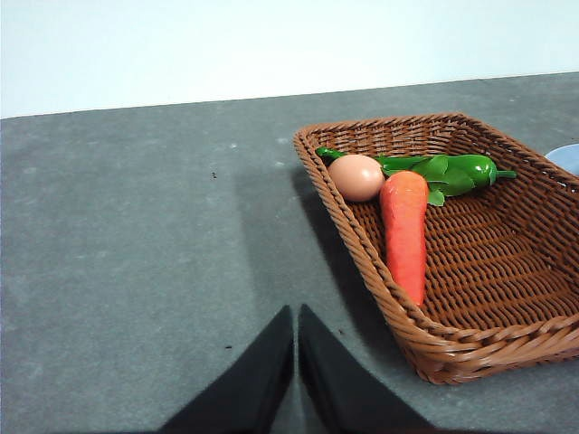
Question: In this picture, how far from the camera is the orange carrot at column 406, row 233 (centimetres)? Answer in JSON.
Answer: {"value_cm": 29.7}

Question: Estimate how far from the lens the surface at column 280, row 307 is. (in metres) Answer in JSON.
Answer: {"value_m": 0.295}

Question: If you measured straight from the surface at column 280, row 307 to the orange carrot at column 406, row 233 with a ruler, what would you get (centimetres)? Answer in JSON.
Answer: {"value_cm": 10.5}

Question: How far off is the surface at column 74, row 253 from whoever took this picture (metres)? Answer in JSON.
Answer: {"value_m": 0.351}

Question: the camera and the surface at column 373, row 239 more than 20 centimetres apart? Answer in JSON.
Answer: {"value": true}

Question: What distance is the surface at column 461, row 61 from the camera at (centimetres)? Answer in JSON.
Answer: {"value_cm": 78.3}

